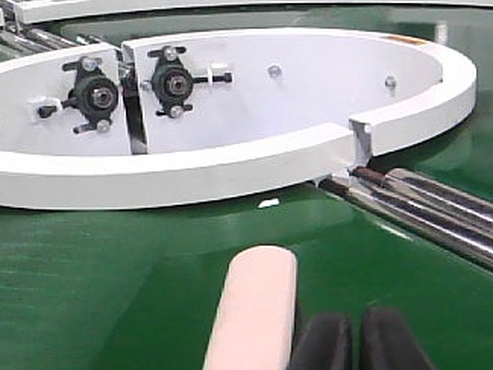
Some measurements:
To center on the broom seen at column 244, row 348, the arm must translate left.
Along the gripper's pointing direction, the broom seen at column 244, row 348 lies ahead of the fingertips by 18.3 cm.
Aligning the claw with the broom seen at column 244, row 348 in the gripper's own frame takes 4.5 cm left and 11.9 cm down.
